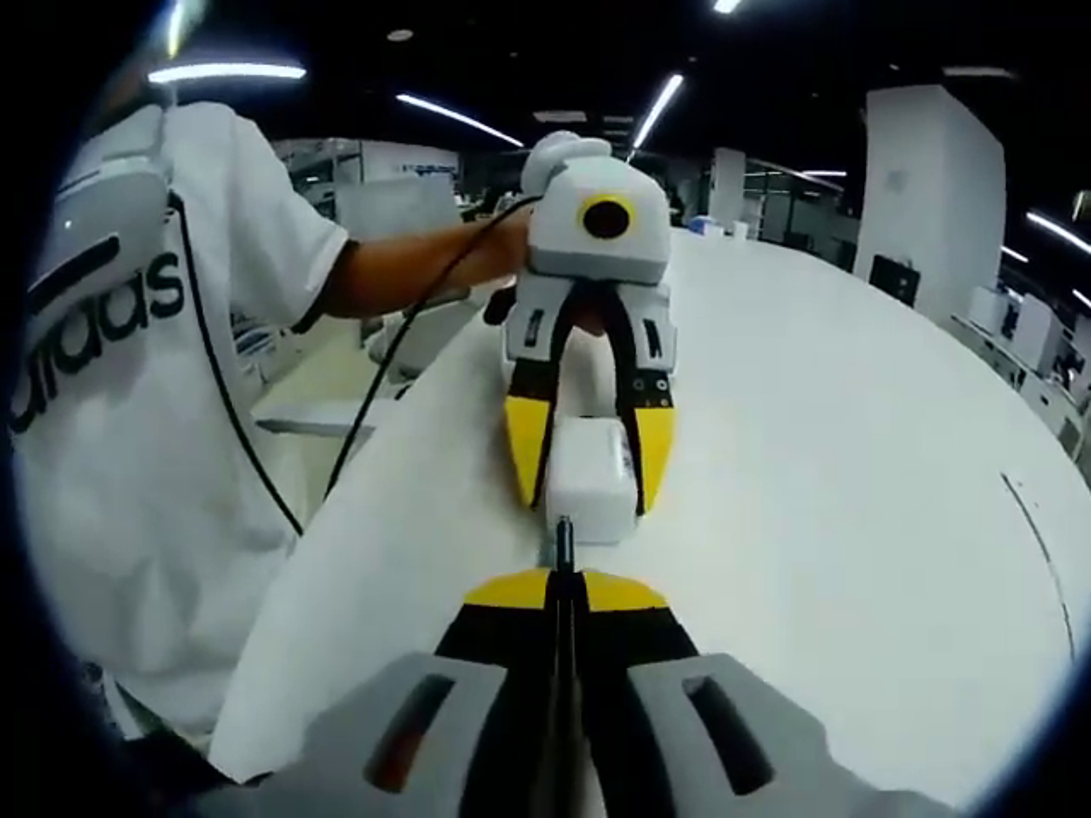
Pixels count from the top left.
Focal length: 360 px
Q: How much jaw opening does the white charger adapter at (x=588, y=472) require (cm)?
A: Approximately 4 cm.
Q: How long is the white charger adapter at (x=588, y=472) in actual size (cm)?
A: It's about 6 cm long.
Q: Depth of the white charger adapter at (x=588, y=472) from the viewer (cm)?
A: The white charger adapter at (x=588, y=472) sits about 15 cm away.
